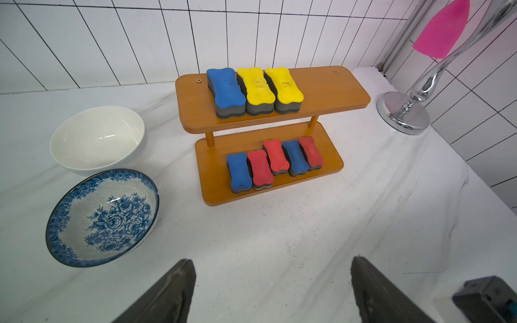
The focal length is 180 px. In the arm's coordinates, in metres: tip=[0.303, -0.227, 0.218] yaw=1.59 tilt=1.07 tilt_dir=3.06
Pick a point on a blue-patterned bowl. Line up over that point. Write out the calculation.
Blue-patterned bowl: pixel (103, 217)
Going straight down, the gripper lands at: (241, 282)
Error right in the image ≈ -0.208 m
Error up in the image ≈ 0.075 m
Image right, in the arm's axes = (cos(yaw), sin(yaw)) = (cos(1.59), sin(1.59)) = (-0.019, 1.000)
Image up, in the arm's axes = (-sin(yaw), cos(yaw)) = (-1.000, -0.019)
Move = error right × image right + error up × image up = -0.208 × (-0.019, 1.000) + 0.075 × (-1.000, -0.019) = (-0.071, -0.209) m
New position = tip + move = (0.303, -0.227) + (-0.071, -0.209) = (0.232, -0.436) m
Distance to move = √((-0.071)² + (-0.209)²) = 0.221 m
Lined up to begin with (within 0.02 m)? 0.221 ≥ 0.02, so no
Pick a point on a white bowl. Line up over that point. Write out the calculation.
White bowl: pixel (95, 140)
Going straight down, the gripper lands at: (241, 282)
Error right in the image ≈ -0.263 m
Error up in the image ≈ 0.190 m
Image right, in the arm's axes = (cos(yaw), sin(yaw)) = (cos(1.59), sin(1.59)) = (-0.019, 1.000)
Image up, in the arm's axes = (-sin(yaw), cos(yaw)) = (-1.000, -0.019)
Move = error right × image right + error up × image up = -0.263 × (-0.019, 1.000) + 0.190 × (-1.000, -0.019) = (-0.185, -0.267) m
New position = tip + move = (0.303, -0.227) + (-0.185, -0.267) = (0.118, -0.494) m
Distance to move = √((-0.185)² + (-0.267)²) = 0.325 m
Lined up to begin with (within 0.02 m)? 0.325 ≥ 0.02, so no
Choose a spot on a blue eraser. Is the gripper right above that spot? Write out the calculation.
Blue eraser: pixel (236, 159)
Going straight down, the gripper lands at: (241, 282)
Error right in the image ≈ -0.026 m
Error up in the image ≈ 0.178 m
Image right, in the arm's axes = (cos(yaw), sin(yaw)) = (cos(1.59), sin(1.59)) = (-0.019, 1.000)
Image up, in the arm's axes = (-sin(yaw), cos(yaw)) = (-1.000, -0.019)
Move = error right × image right + error up × image up = -0.026 × (-0.019, 1.000) + 0.178 × (-1.000, -0.019) = (-0.178, -0.029) m
New position = tip + move = (0.303, -0.227) + (-0.178, -0.029) = (0.125, -0.256) m
Distance to move = √((-0.178)² + (-0.029)²) = 0.180 m
Lined up (within 0.02 m)? 0.180 ≥ 0.02, so no
